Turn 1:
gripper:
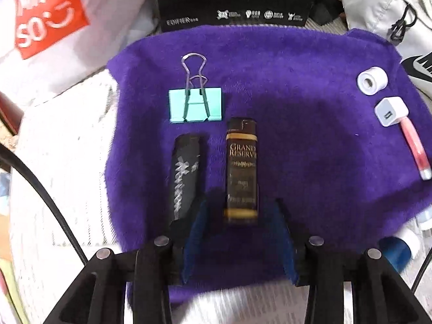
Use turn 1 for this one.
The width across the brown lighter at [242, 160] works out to 21 mm.
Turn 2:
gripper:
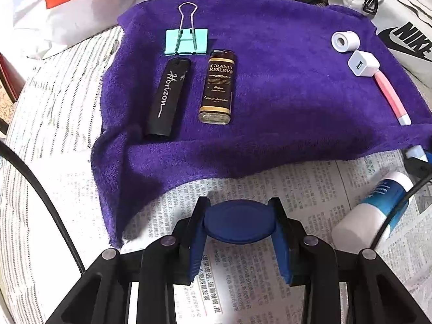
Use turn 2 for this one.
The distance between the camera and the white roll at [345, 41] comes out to 200 mm.
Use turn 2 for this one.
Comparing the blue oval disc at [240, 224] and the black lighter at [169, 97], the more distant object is the black lighter.
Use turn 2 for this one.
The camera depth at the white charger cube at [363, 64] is 184 mm.
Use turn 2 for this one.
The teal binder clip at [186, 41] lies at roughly 168 mm from the camera.
